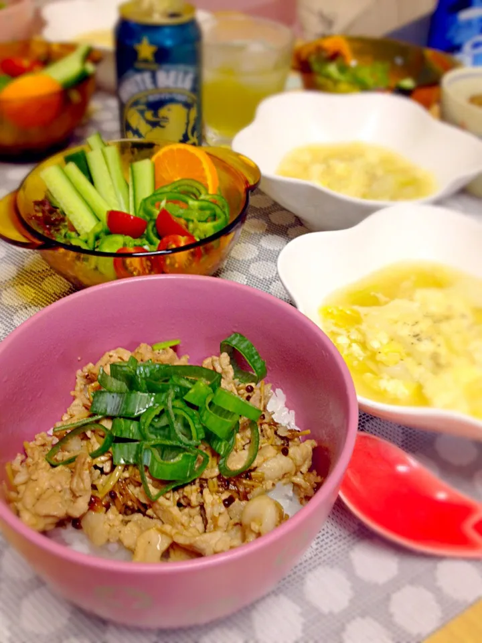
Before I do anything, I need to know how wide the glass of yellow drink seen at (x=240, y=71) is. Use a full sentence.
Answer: The span of the glass of yellow drink seen at (x=240, y=71) from edge to edge is 0.070 meters.
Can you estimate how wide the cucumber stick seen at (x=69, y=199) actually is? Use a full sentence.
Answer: The breadth of the cucumber stick seen at (x=69, y=199) is about 0.014 meters.
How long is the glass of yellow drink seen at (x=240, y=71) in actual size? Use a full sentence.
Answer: The longest measurement of the glass of yellow drink seen at (x=240, y=71) is around 0.112 meters.
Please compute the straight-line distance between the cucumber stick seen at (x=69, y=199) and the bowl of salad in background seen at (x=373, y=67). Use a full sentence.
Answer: As the crow flies, the cucumber stick seen at (x=69, y=199) to the bowl of salad in background seen at (x=373, y=67) is 0.360 meters.
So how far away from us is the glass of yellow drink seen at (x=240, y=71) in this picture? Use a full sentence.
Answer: The z-distance from the camera to the glass of yellow drink seen at (x=240, y=71) is 0.730 meters.
